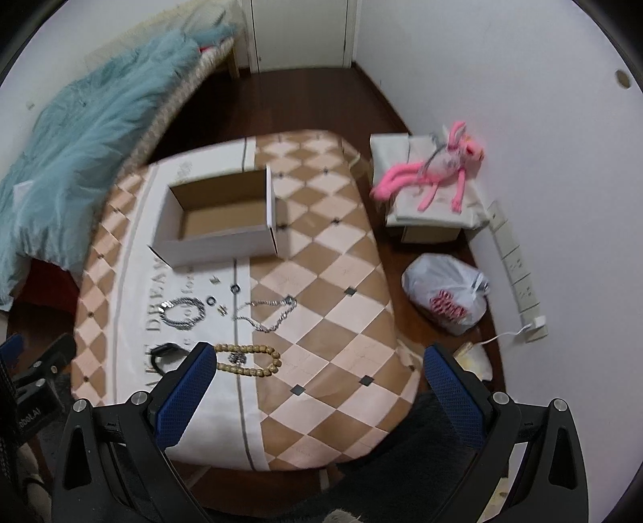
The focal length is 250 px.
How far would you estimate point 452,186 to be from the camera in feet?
2.427

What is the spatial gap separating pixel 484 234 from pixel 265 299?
74.2 cm

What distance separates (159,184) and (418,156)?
0.849m

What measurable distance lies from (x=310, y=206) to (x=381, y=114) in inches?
52.52

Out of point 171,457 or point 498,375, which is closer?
point 171,457

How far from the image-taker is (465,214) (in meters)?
0.705

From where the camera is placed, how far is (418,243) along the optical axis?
870 mm

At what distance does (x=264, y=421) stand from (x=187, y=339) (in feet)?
0.494

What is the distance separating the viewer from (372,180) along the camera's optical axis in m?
0.842

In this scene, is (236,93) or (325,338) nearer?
(325,338)

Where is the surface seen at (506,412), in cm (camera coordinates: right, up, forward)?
(6.0, -4.4, 5.3)

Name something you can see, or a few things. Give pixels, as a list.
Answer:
- thin silver chain (267, 316)
- bead bracelet (247, 360)

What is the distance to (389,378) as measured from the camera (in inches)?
10.78

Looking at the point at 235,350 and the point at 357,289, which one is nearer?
the point at 235,350

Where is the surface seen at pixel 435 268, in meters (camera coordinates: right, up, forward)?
(0.361, 0.016, 0.709)

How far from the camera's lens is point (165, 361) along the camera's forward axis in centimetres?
28.3

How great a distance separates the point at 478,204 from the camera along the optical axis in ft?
2.206

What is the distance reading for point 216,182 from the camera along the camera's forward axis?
35.0cm
